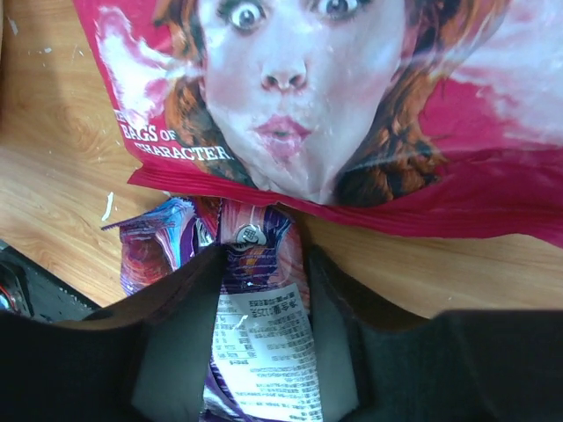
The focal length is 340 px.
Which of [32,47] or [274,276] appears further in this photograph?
[32,47]

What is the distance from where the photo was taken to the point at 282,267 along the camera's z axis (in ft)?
0.440

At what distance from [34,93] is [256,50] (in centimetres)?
23.4

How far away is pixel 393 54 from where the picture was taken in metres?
0.077

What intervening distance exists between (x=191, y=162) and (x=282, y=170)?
0.038 metres

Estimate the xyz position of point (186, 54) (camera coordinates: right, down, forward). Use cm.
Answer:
(-2.7, -4.5, 10.1)

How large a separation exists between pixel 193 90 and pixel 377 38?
5.5 cm

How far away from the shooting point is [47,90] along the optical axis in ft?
0.765

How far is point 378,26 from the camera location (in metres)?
0.077

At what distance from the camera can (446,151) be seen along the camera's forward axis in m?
0.079

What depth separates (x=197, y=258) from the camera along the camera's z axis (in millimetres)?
125

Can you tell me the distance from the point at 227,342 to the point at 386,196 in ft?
0.303

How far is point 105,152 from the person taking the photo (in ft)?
0.719

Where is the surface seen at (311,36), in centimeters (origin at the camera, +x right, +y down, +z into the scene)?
(0.8, -4.2, 8.3)

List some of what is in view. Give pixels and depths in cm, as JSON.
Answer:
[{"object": "purple packet", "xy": [264, 334], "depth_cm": 13.6}]

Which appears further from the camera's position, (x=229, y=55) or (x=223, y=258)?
(x=223, y=258)

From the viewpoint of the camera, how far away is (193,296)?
88 millimetres
